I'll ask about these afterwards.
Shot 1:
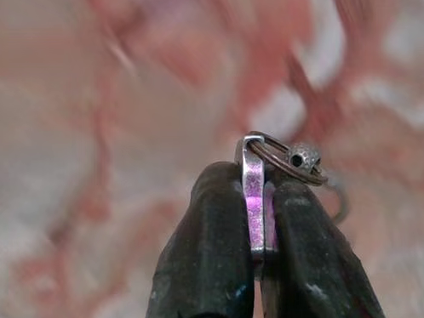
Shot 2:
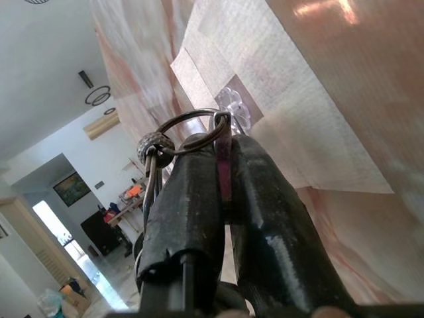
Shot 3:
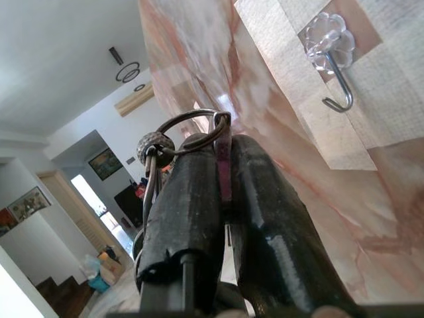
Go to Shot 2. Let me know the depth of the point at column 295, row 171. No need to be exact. 10 cm.
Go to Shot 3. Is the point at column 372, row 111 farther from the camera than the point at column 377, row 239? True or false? False.
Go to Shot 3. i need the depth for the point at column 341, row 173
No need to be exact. 14 cm.
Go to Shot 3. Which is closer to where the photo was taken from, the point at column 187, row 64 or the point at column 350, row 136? The point at column 350, row 136.
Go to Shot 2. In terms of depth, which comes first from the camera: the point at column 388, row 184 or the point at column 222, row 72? The point at column 388, row 184.
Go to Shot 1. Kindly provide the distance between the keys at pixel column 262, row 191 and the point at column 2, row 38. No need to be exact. 9 cm.
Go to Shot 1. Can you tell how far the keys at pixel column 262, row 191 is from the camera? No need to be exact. 8 cm.
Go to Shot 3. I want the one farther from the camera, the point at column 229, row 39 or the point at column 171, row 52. The point at column 171, row 52.
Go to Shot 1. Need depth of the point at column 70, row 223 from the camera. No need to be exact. 15 cm.
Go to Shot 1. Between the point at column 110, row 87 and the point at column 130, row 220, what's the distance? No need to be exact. 6 cm.
